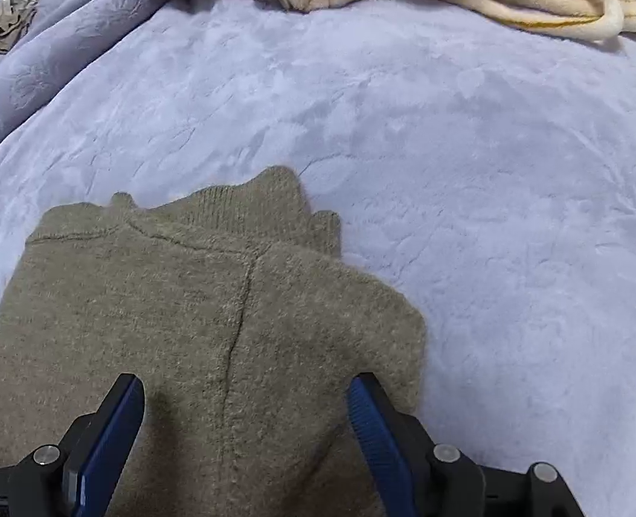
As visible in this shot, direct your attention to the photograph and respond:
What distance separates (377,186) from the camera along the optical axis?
0.16m

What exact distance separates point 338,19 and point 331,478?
27.5cm

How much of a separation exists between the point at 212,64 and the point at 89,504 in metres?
0.28

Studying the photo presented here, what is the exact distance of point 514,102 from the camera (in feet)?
0.52

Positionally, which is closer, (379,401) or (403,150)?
(379,401)

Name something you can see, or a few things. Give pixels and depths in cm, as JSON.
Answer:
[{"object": "sweater", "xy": [206, 356], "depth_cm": 12.9}, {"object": "small crumpled beige cloth", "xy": [10, 25], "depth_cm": 59.1}]

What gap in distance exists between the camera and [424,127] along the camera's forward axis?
16.3cm

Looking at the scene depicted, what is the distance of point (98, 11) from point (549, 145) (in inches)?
18.98

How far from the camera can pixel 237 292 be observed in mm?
139

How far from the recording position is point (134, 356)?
5.16 inches

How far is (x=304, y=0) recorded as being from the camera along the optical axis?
24.9 centimetres

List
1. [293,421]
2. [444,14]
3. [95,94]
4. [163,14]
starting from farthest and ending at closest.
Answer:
[163,14], [95,94], [444,14], [293,421]

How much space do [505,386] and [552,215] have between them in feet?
0.24

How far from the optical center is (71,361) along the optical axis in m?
0.13

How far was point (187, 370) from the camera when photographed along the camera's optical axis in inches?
5.01

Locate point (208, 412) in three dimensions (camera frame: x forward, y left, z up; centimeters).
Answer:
(11.9, 3.7, -5.5)

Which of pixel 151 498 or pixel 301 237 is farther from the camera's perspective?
pixel 301 237

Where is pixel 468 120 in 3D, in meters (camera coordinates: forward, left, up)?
(0.160, -0.074, 0.065)
